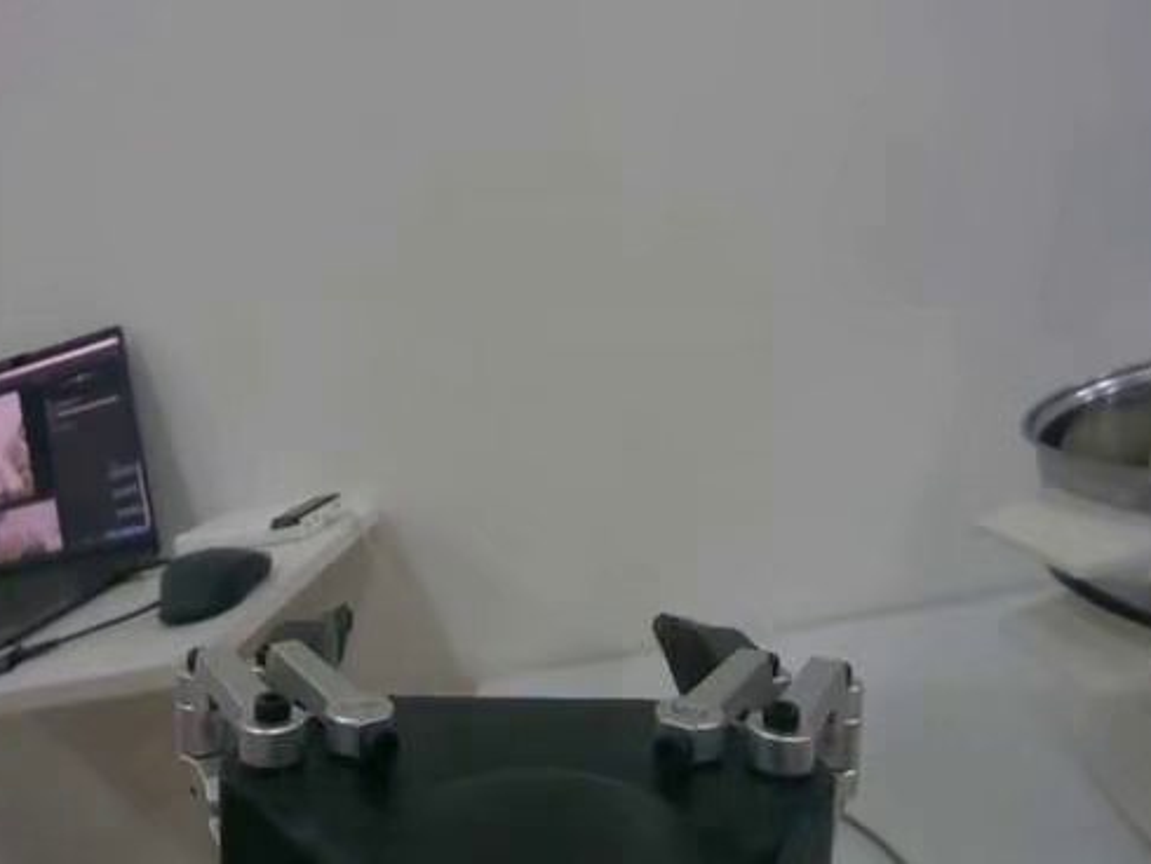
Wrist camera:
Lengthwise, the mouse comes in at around 8.8 cm.
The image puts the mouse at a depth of 57.9 cm.
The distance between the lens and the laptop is 88.8 cm.
